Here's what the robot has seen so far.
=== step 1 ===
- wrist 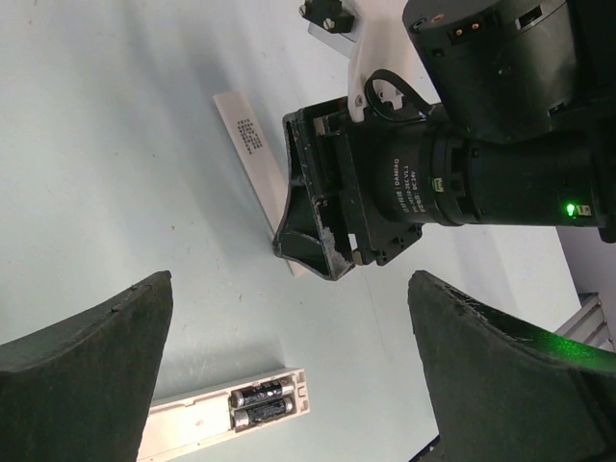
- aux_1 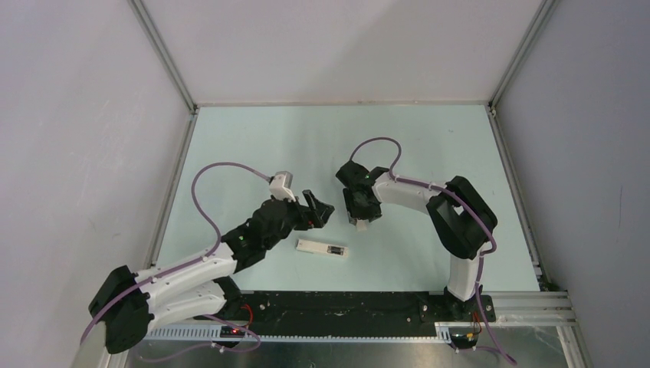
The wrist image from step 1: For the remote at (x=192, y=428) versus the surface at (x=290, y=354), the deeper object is the surface at (x=290, y=354).
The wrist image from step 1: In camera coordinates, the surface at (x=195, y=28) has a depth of 31.6 cm.
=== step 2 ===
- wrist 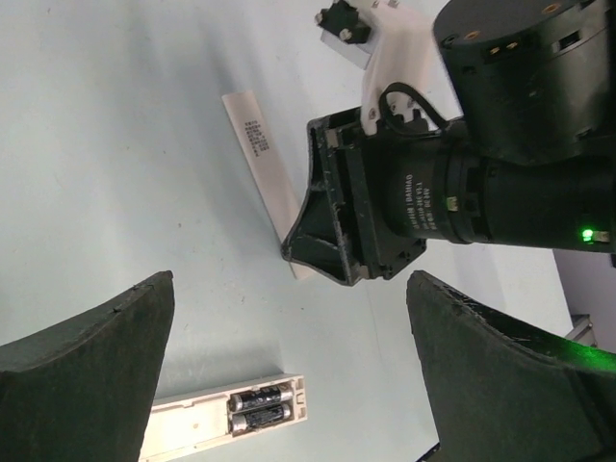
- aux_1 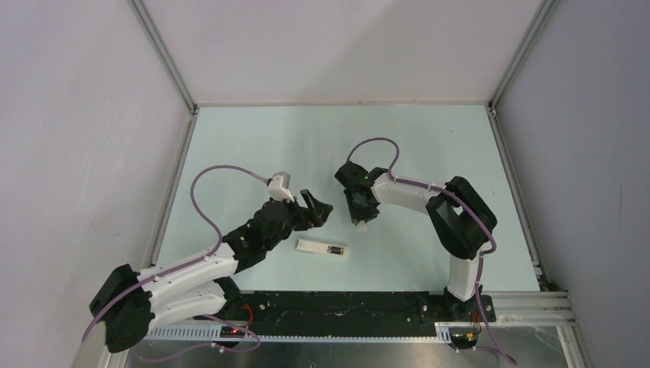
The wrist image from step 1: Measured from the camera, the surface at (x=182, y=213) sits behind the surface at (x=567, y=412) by 21.2 cm.
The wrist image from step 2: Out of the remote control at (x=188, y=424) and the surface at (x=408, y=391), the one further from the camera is the surface at (x=408, y=391).
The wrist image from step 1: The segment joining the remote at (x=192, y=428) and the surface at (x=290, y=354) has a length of 9.4 cm.
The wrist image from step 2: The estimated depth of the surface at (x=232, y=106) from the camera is 31.4 cm.
